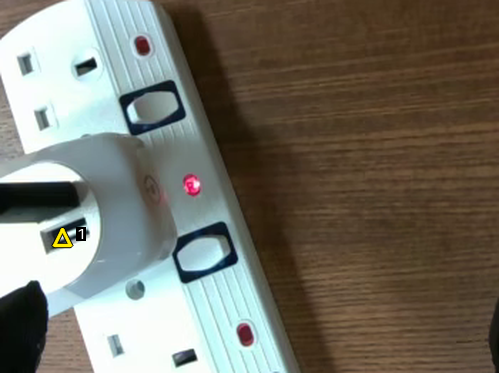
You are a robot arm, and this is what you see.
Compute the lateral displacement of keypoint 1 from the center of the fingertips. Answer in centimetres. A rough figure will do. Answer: Left 6cm
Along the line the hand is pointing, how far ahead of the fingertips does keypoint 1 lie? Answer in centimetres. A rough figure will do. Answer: 3cm
